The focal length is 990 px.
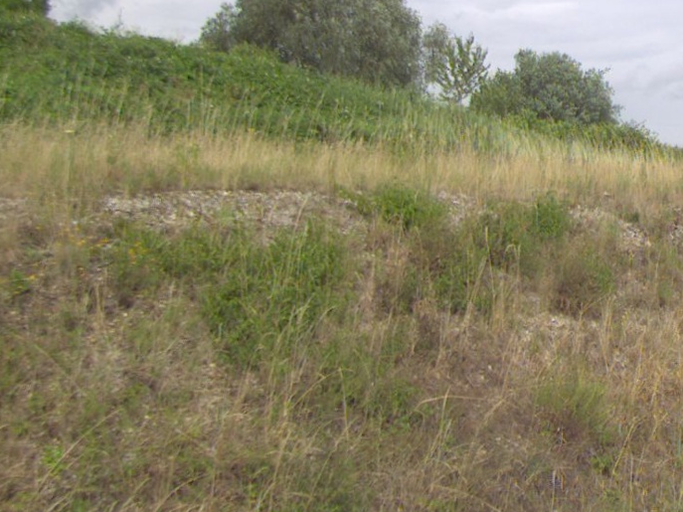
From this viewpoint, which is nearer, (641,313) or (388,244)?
(388,244)

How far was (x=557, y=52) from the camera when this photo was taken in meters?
72.7

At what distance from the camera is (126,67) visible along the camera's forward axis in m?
22.2

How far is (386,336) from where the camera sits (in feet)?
22.3

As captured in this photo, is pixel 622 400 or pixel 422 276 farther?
pixel 422 276

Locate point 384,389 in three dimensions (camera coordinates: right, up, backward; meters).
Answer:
(0.28, -0.80, -6.24)

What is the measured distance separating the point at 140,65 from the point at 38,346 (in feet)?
56.0

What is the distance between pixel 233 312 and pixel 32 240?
1.36 meters

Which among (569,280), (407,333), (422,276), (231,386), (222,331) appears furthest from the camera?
(569,280)

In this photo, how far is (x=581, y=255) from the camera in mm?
8235

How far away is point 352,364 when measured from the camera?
6.35 metres

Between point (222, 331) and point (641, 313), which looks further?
point (641, 313)

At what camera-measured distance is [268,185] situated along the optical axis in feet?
27.7

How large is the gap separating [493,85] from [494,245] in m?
51.6

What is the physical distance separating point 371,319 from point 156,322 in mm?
1477

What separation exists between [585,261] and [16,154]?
180 inches

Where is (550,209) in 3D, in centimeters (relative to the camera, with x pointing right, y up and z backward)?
(195, 42, -905)

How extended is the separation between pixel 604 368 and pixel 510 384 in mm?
760

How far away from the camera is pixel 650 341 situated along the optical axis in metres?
7.95

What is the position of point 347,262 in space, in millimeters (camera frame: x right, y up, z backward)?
(61, -47, -7323)

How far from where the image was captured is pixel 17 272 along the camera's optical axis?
6394 millimetres

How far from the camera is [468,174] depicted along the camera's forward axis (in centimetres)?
989

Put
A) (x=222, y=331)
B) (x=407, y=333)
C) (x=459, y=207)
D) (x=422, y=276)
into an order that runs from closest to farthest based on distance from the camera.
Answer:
(x=222, y=331) → (x=407, y=333) → (x=422, y=276) → (x=459, y=207)
